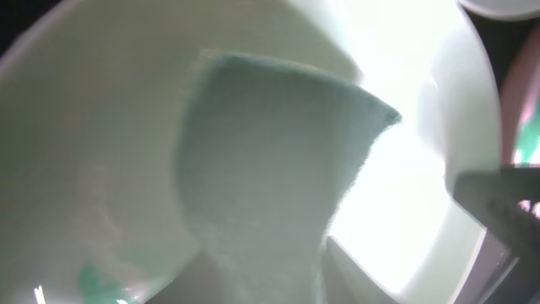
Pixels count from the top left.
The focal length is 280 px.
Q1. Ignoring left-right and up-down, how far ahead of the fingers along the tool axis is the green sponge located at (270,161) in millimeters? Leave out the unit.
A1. 6

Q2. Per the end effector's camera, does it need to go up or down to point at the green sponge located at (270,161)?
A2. up

